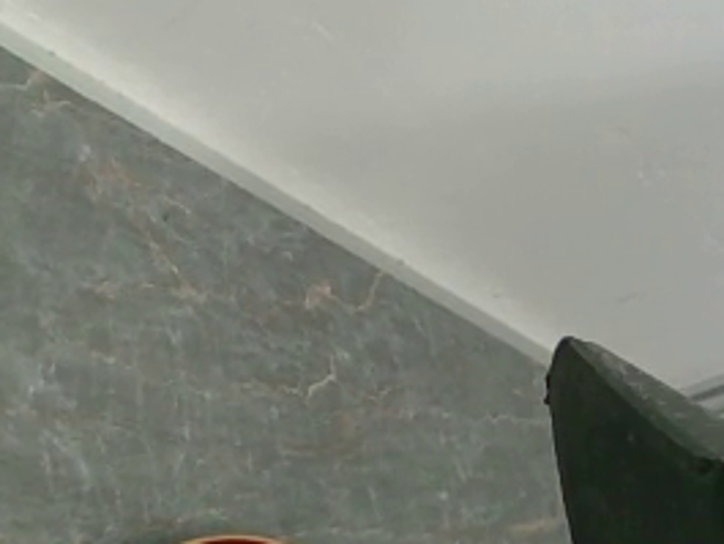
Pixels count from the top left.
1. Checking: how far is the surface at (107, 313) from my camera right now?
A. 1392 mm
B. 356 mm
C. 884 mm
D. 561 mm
D. 561 mm
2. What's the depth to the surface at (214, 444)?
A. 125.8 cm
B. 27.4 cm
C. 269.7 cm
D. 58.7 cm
D. 58.7 cm
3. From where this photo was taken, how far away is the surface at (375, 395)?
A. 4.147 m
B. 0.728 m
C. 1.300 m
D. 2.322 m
B. 0.728 m
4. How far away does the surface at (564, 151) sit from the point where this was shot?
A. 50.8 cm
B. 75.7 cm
B. 75.7 cm
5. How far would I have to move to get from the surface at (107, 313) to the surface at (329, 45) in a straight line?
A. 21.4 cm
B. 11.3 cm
A. 21.4 cm
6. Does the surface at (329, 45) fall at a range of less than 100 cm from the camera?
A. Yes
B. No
A. Yes
